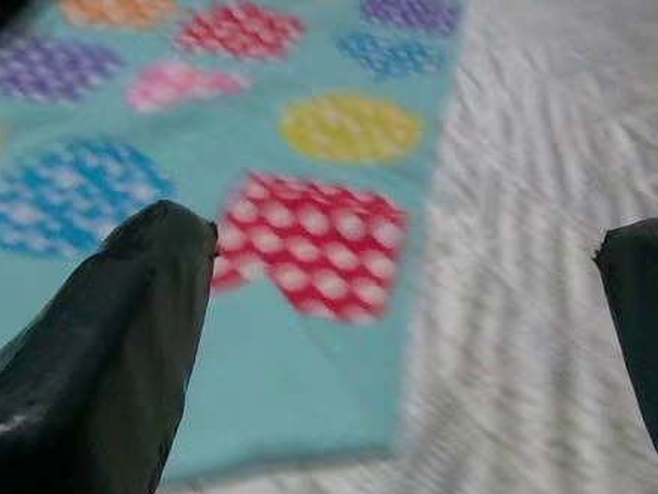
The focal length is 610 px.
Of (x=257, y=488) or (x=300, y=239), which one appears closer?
(x=257, y=488)

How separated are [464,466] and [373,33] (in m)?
0.558

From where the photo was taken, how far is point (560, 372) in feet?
1.266

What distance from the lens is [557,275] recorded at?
450mm

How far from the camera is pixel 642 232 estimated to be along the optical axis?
89 mm

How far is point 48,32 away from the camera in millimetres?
668

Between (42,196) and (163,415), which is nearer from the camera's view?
(163,415)

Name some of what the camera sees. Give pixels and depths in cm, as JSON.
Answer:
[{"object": "patterned blanket", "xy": [257, 81], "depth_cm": 62.1}]

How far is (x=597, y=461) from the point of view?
34.2 cm

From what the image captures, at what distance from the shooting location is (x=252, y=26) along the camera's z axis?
0.718m

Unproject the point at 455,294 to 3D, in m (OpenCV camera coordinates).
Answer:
(0.089, 0.034, 0.428)

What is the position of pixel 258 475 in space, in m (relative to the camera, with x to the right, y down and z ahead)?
(-0.035, 0.116, 0.320)

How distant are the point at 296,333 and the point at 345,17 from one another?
20.38 inches

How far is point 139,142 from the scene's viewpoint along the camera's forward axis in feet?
1.730

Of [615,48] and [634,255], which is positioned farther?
[615,48]

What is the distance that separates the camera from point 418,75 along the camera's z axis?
0.667m

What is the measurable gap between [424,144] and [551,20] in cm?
43.3

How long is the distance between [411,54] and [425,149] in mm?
204
